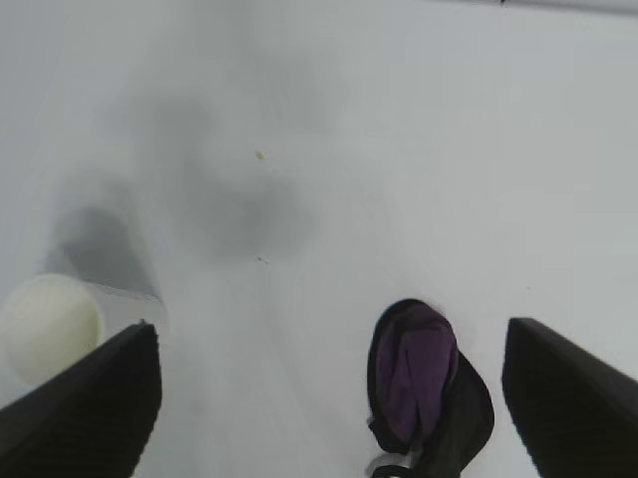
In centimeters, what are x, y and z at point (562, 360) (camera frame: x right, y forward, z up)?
(4.4, 9.5, -2.5)

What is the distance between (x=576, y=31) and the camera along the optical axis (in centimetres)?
44.3

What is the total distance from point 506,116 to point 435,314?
18.2 centimetres

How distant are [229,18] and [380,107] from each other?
0.181 m

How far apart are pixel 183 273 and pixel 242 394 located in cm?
12.3

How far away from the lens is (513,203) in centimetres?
43.1

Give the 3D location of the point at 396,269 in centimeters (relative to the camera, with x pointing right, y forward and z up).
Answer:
(6.4, 44.1, -3.7)

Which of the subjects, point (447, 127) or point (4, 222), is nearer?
point (447, 127)

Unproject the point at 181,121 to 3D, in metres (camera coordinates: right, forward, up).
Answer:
(-0.139, 0.506, 0.104)

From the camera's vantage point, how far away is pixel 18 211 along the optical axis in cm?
52.6

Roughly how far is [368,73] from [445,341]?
24.9 centimetres

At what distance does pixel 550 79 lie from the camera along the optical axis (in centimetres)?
44.1

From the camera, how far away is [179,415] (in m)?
0.459

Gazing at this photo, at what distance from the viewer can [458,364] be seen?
15.61 inches

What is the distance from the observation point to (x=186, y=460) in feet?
1.482

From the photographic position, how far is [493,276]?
1.392 ft

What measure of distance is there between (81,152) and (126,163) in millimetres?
53

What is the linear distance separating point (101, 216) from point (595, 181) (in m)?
0.450

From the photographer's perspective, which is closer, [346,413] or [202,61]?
[346,413]

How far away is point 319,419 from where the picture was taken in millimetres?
434
